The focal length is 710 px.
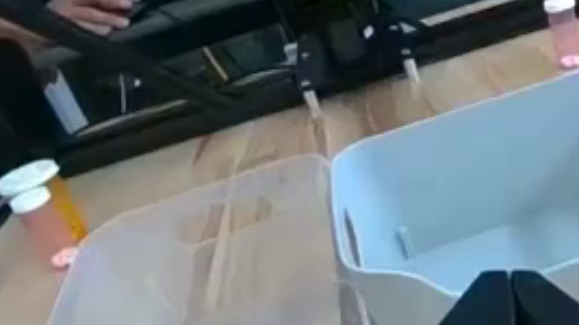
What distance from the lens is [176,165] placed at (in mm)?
708

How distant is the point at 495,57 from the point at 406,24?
4.87 inches

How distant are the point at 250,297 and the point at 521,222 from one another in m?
0.173

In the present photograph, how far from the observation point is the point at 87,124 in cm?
89.1

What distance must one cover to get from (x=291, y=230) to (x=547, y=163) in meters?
0.178

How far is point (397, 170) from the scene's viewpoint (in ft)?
1.302

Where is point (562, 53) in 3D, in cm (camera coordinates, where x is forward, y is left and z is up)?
(61.2, -25.0, 10.2)

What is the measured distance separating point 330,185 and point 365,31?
0.392 metres

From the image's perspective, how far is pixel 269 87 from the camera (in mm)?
766

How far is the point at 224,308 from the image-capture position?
0.449 meters

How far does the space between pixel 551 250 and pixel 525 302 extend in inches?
12.12

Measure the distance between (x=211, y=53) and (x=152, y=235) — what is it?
756mm

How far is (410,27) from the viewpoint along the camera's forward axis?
77.0cm

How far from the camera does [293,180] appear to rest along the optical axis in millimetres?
414

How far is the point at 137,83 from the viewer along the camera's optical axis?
0.848 metres

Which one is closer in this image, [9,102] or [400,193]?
[400,193]

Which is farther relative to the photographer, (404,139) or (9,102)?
(9,102)

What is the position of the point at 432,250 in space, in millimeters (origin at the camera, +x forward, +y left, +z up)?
(413, -86, -53)

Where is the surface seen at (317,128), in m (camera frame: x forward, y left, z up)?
(0.670, -0.029, 0.031)

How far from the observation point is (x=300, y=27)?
0.764 m

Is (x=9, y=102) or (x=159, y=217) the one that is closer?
(x=159, y=217)
